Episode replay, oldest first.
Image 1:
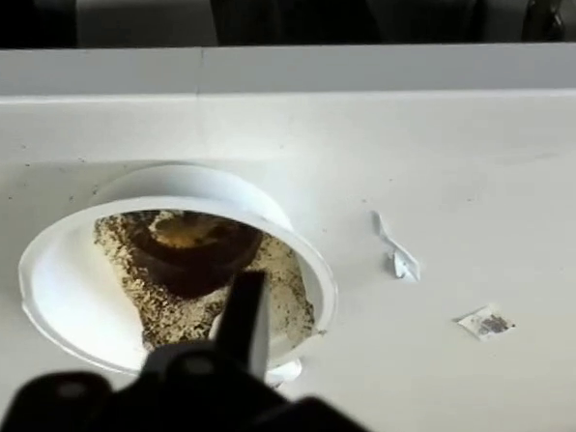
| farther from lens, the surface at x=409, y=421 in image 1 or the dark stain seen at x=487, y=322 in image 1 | the surface at x=409, y=421 in image 1 |
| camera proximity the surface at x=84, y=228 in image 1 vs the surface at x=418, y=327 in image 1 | the surface at x=84, y=228 in image 1 |
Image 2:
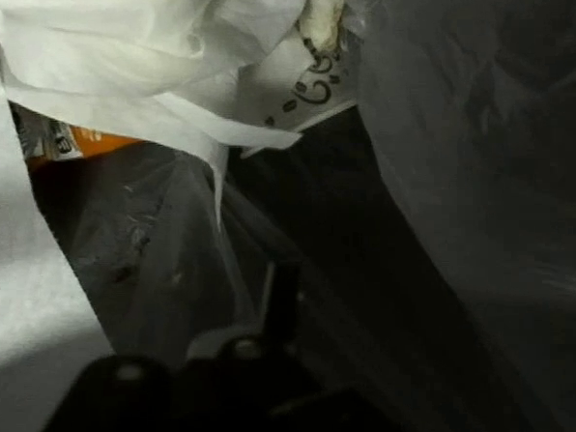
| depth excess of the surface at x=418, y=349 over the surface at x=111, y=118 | 83 mm |
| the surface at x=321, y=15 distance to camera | 365 mm |
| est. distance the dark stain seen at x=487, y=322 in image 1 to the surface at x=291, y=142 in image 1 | 208 mm |
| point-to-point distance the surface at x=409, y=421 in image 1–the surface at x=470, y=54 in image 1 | 340 mm |
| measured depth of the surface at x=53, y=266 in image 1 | 353 mm |
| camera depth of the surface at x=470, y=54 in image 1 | 342 mm |
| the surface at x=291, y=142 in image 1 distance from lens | 347 mm |
